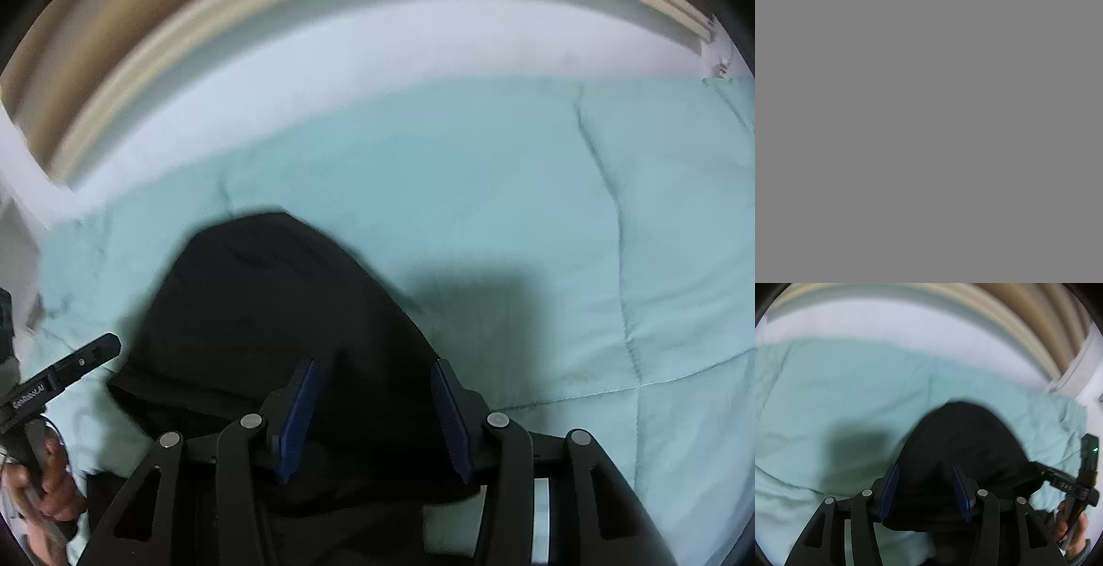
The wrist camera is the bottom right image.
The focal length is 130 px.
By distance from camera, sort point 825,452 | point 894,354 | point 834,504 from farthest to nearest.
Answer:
point 894,354 → point 825,452 → point 834,504

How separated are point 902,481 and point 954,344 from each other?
1.074 ft

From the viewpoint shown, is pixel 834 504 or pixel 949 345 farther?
pixel 949 345

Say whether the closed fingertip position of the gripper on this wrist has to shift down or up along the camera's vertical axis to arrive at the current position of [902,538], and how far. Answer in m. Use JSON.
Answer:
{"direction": "down", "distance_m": 0.085}

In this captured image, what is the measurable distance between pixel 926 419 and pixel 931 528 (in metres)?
0.14

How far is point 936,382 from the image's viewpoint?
22.9 cm

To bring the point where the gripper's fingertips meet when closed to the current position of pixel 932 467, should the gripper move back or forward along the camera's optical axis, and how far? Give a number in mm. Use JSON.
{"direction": "forward", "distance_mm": 26}

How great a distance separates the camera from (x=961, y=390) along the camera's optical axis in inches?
9.53

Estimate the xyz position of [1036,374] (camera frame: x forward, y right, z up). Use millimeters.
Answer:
(395, 467, 240)

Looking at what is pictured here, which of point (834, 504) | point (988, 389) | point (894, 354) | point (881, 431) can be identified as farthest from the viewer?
point (988, 389)

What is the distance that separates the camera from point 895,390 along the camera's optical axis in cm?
19.4

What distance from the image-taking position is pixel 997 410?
0.850 feet

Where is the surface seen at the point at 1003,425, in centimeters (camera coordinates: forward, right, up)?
(23.0, 14.9, 1.0)

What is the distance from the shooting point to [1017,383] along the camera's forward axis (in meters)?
0.34

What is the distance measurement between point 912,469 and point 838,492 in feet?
0.29

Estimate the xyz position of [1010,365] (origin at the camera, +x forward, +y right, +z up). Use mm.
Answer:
(354, 283, 224)

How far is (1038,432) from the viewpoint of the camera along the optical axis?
0.29m

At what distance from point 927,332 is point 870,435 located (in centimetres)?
26.1

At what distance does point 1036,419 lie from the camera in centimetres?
30.6

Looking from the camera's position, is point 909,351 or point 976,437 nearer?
point 976,437

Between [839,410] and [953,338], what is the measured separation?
297 millimetres

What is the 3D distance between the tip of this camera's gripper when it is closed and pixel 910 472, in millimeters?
29

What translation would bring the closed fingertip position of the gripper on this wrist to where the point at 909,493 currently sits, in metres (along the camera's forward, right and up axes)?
(0.002, -0.020, -0.033)

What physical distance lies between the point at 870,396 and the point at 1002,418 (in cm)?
25.7

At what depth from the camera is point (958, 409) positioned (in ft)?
0.69

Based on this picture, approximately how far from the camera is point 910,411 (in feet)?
0.63

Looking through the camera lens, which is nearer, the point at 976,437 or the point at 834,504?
the point at 834,504
